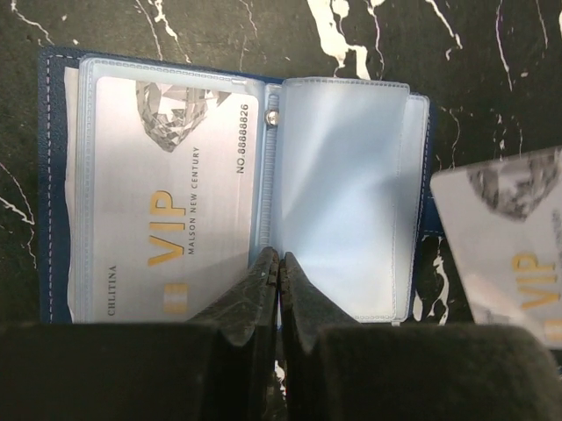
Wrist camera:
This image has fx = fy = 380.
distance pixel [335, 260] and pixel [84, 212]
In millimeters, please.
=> ~97 millimeters
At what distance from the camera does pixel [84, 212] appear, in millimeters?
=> ~134 millimeters
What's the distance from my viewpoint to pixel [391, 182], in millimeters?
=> ~162 millimeters
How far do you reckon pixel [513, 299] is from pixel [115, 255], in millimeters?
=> ~145 millimeters
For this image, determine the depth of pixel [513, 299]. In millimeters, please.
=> ~136 millimeters
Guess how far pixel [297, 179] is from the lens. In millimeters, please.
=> ~146 millimeters
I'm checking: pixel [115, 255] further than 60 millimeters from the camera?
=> yes
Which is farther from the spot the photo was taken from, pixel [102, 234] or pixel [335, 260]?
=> pixel [335, 260]
